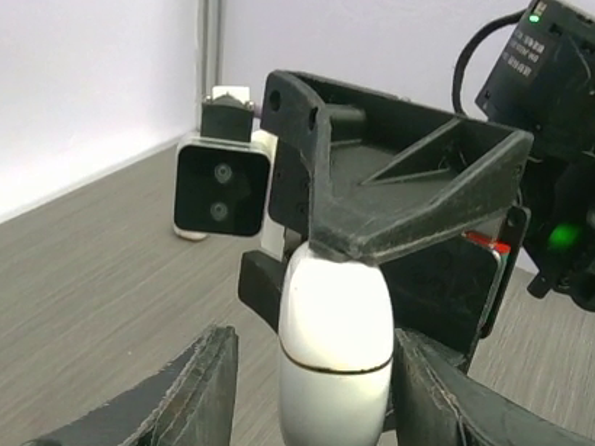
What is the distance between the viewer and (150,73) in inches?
34.04

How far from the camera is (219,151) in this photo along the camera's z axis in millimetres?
255

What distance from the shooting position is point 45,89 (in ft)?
2.378

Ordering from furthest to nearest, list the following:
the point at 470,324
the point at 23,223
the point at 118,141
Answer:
1. the point at 118,141
2. the point at 23,223
3. the point at 470,324

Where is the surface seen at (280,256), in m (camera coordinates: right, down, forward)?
(-0.007, 0.015, 0.253)

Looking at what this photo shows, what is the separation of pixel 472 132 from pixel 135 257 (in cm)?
55.6

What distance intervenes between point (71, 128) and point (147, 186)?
120 mm

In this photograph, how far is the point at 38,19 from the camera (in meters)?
0.684

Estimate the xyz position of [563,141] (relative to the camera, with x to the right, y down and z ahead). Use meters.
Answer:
(0.110, -0.033, 0.233)

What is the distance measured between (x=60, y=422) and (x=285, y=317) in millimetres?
432

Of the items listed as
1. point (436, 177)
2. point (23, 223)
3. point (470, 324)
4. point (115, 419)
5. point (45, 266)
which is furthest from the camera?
point (23, 223)

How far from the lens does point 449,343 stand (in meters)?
0.189

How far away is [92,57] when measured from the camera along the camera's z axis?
0.767m

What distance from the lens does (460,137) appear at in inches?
6.86

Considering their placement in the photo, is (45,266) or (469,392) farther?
(45,266)

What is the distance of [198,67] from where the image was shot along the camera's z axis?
0.948 metres

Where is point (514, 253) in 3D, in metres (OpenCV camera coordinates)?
(0.072, 0.010, 0.186)

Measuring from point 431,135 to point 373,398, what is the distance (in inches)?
3.40

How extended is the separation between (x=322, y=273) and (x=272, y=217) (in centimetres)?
12.5

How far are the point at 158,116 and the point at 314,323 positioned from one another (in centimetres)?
85.1

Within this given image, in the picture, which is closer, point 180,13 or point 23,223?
point 23,223

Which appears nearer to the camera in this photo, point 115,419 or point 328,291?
point 115,419

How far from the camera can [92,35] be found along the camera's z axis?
2.479 feet
